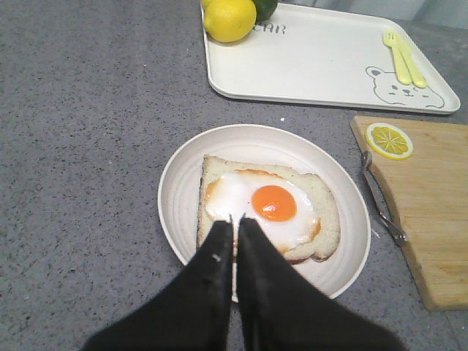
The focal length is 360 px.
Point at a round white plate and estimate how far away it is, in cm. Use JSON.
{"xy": [243, 142], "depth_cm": 39.0}
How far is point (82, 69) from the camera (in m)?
0.44
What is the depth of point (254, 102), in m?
0.46
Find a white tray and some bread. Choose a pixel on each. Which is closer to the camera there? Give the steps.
White tray: pixel (316, 56), depth: about 56.1 cm
Bread: pixel (319, 248), depth: about 31.6 cm
Compare the depths: 31.6 < 56.1
Closer to the camera: bread
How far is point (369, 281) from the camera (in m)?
0.32
